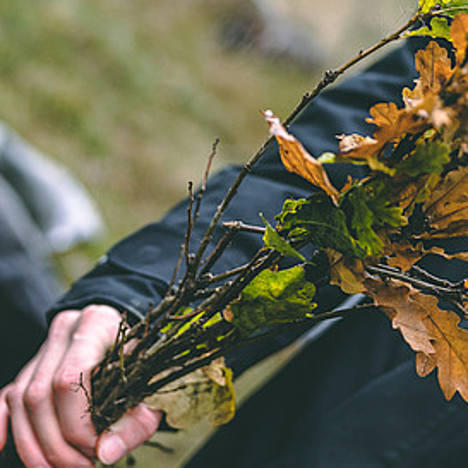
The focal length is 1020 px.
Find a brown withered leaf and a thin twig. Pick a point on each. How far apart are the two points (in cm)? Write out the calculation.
Brown withered leaf: at (438, 342), depth ~ 63.0 cm
Thin twig: at (297, 114), depth ~ 68.0 cm
Difference across the image ~ 16.9 cm
Depth difference = 68.0 - 63.0 = 5.0 cm
Distance = sqrt(difference across the image**2 + depth difference**2) = sqrt(16.9**2 + 5.0**2) = 17.6 cm
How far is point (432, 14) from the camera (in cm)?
62.7
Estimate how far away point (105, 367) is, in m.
0.78
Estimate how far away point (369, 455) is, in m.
0.86
